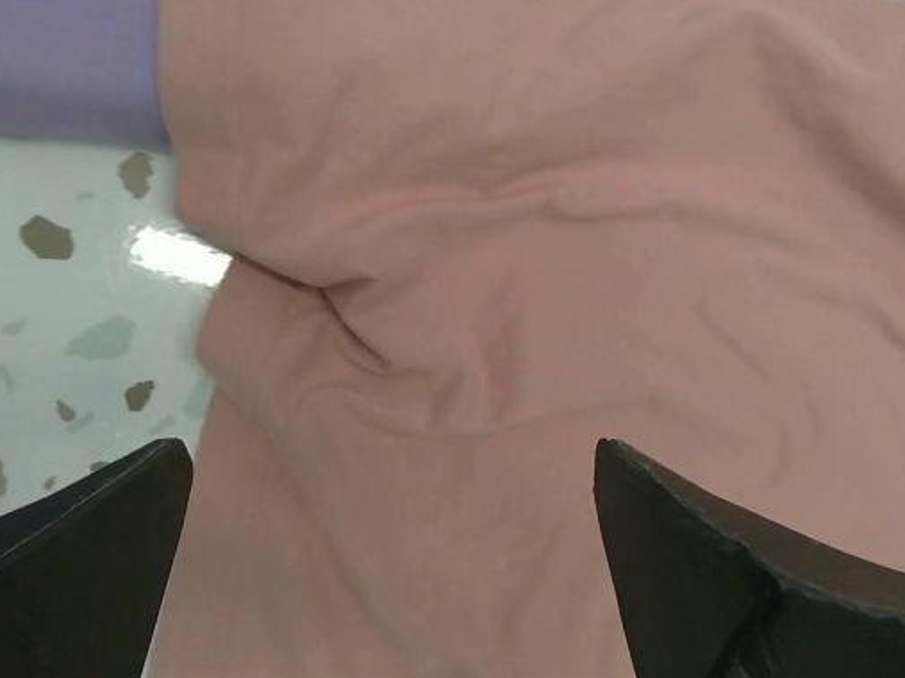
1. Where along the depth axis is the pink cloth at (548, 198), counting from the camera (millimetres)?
around 285 millimetres
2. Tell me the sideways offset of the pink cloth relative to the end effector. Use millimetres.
right by 59 millimetres
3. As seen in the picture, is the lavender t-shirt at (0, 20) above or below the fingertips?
above
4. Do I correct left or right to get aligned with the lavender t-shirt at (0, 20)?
left
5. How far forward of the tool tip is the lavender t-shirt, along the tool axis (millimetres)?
around 144 millimetres
